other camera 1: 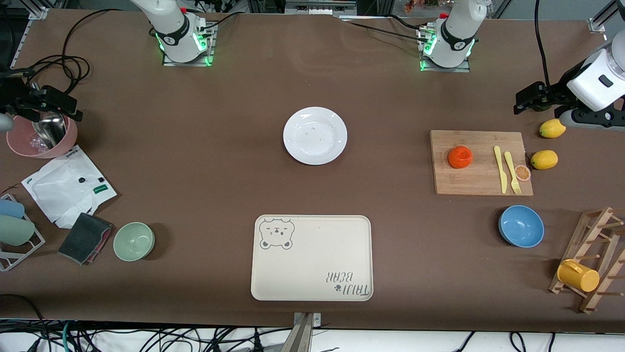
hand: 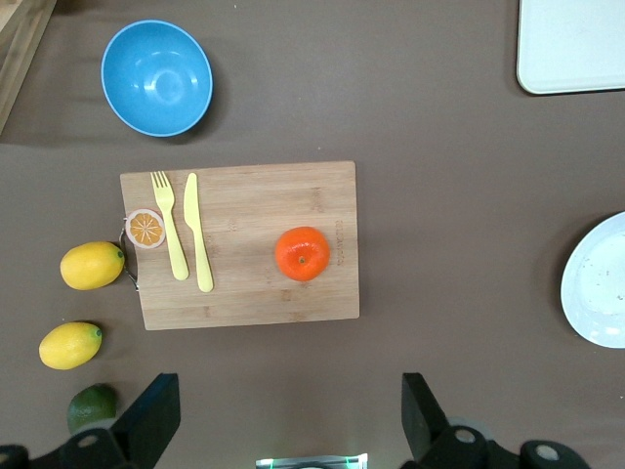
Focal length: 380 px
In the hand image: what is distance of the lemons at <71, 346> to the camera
About 532 mm
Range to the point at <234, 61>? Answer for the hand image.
About 508 mm
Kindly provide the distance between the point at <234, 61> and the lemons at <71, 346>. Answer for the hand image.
About 457 mm
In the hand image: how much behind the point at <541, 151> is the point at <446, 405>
About 88 mm
